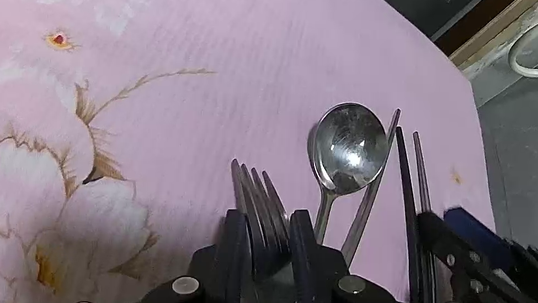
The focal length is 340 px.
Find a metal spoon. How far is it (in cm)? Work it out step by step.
Pixel: (347, 146)
Opposite edges: (309, 147), (360, 189)
Span in the image = sqrt((360 - 309)^2 + (189 - 147)^2) = 66 px
Physical span: about 3.4 cm
Distance from the camera = focal length * physical span / span in the image = 340 * 3.4 / 66 = 17.5 cm
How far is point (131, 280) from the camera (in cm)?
10.4
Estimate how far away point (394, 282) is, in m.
0.156
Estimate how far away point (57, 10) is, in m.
0.131
